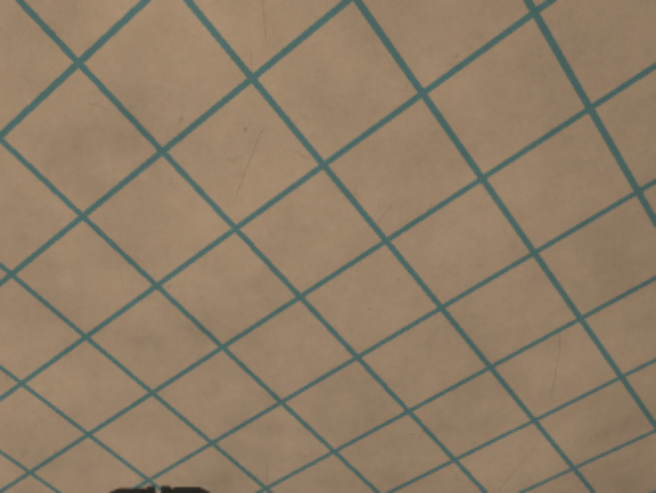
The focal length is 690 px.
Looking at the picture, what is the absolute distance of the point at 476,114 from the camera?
306 millimetres

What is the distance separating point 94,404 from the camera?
14.35 inches

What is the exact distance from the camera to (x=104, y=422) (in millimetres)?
372

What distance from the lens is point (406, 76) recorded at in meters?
0.293

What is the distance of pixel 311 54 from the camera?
283 millimetres

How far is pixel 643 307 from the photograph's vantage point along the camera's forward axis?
1.214 feet

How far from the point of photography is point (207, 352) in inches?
13.97
